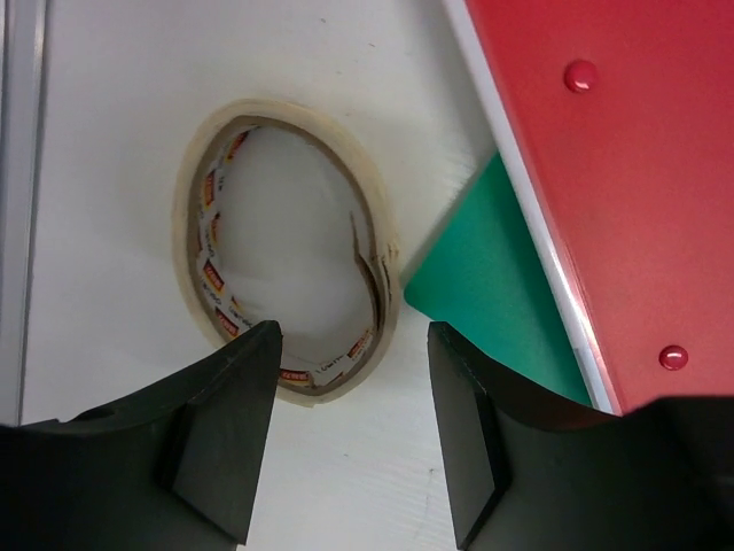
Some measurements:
[request] Tell me whether the red notebook sits left of the fingers. True or false?
[reply] False
[request] Tell me whether the tape roll sits left of the fingers. True or false?
[reply] True
[request] Along the approach axis only, how far from the fingertips to the red notebook?
[reply] The red notebook: 2.3cm.
[request] Still short of the tape roll after the jaws advance 2.8cm straight ahead? True or false?
[reply] True
